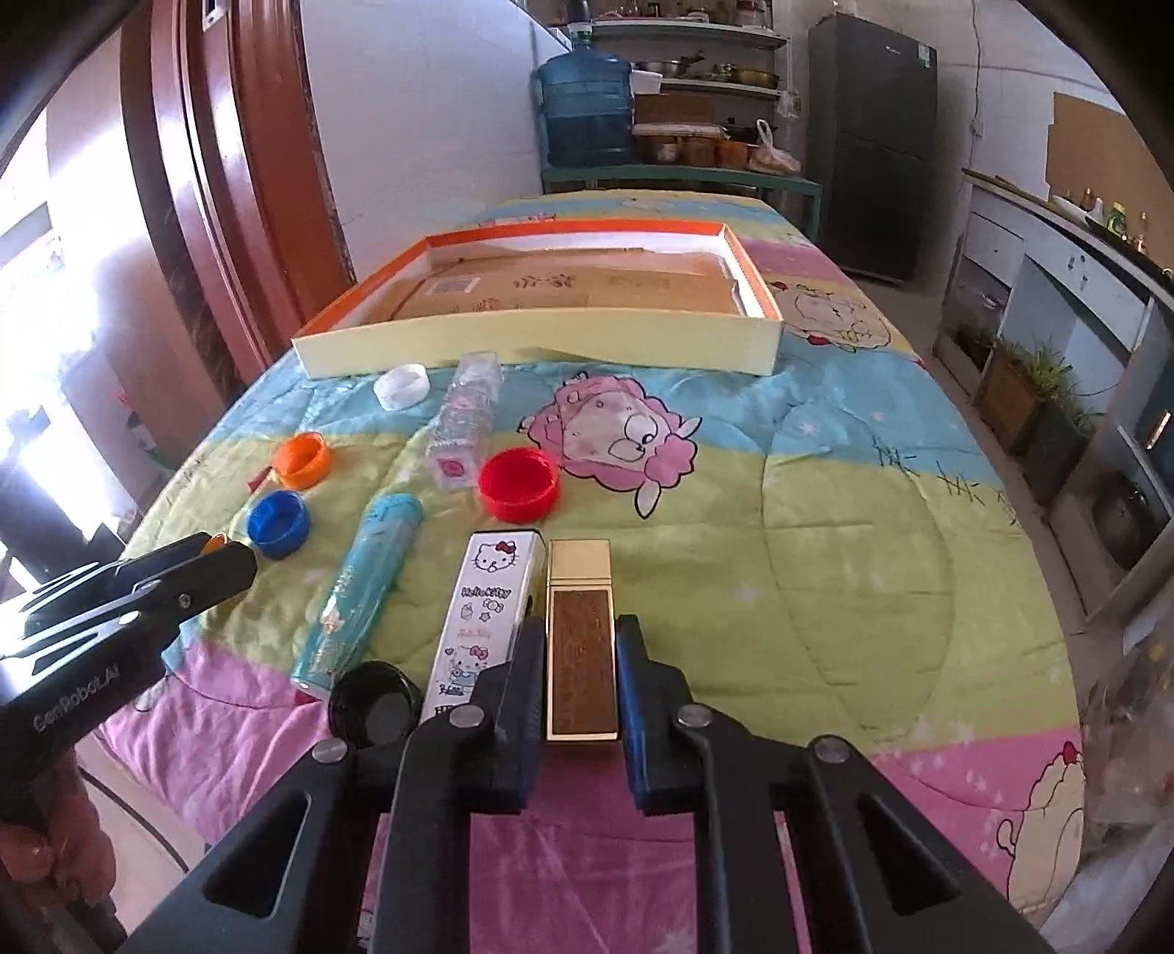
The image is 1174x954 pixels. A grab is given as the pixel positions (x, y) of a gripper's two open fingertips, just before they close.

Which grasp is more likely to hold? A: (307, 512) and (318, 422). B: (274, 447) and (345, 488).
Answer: B

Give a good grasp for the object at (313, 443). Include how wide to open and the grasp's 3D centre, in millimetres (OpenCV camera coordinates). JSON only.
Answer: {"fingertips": [[265, 494], [345, 437]], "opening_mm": 52, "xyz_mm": [-140, -24, 196]}

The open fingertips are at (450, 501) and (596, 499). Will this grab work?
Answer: Yes

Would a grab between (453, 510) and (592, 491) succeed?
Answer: Yes

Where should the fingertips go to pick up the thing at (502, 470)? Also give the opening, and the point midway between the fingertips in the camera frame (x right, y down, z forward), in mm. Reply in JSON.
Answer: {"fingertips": [[455, 508], [586, 476]], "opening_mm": 52, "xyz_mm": [-24, -8, 171]}

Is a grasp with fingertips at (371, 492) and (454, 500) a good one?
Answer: No

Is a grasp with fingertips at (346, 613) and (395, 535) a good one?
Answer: No

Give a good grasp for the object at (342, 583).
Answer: [[312, 582], [418, 619]]

